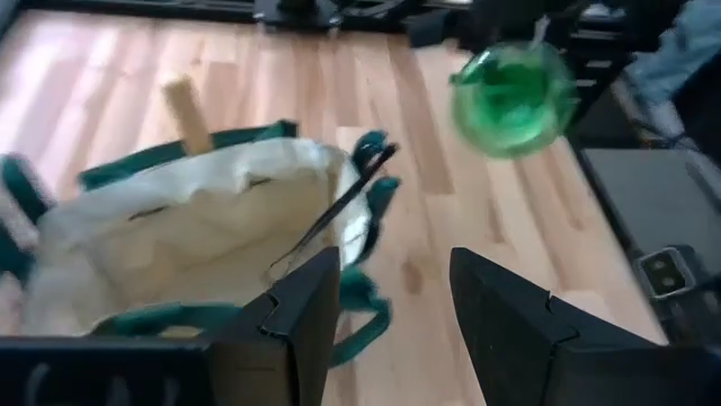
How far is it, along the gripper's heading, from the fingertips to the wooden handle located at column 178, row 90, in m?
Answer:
0.125
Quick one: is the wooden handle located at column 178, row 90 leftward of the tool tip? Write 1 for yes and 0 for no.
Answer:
1
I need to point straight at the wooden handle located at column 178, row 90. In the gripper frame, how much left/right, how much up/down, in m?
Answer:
0.118 left, 0.046 up
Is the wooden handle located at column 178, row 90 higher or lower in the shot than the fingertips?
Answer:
higher
